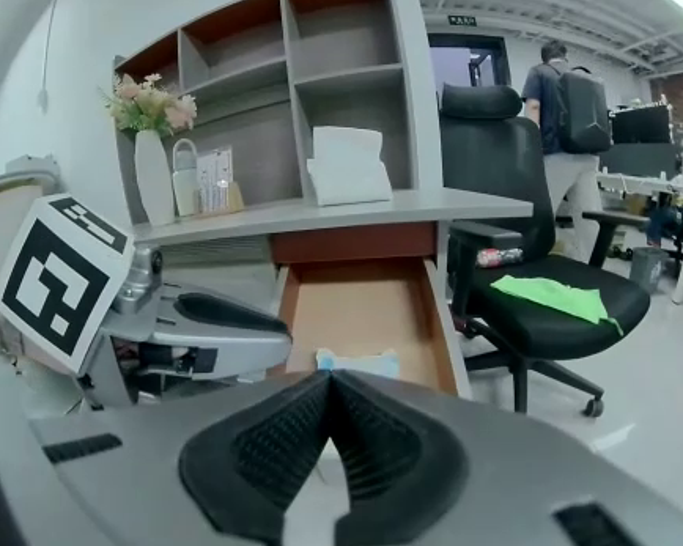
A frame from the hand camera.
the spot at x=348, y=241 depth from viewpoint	11.1 inches.
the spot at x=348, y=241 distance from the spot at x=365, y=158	4.8 inches.
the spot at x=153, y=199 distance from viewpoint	16.1 inches.
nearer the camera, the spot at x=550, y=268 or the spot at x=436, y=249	The spot at x=436, y=249.
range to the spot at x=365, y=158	11.8 inches.
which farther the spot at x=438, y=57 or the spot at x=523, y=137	The spot at x=438, y=57.
